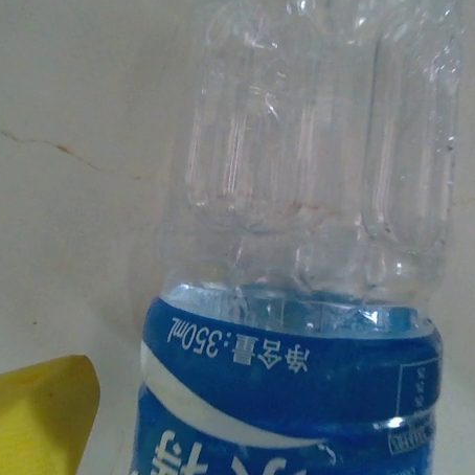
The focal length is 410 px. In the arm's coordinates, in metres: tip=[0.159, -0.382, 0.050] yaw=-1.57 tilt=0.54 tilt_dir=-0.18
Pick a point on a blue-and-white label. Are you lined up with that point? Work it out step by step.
Blue-and-white label: pixel (239, 401)
Spot straight below the gripper: (291, 376)
Gap right in the picture ~ -0.011 m
Gap up in the picture ~ 0.005 m (as if seen from straight overhead; perspective puts the point's pixel below the landing spot)
Picture right, in the arm's axes = (cos(yaw), sin(yaw)) = (cos(-1.57), sin(-1.57)) = (0.001, -1.000)
Picture up, in the arm's axes = (-sin(yaw), cos(yaw)) = (1.000, 0.001)
Move = gap right * picture right + gap up * picture up = -0.011 * (0.001, -1.000) + 0.005 * (1.000, 0.001) = (0.005, 0.011) m
Target = tip + move = (0.159, -0.382) + (0.005, 0.011) = (0.164, -0.371) m
Distance to move = sqrt(0.005**2 + 0.011**2) = 0.012 m
Lined up (within 0.02 m)? 0.012 < 0.02, so yes
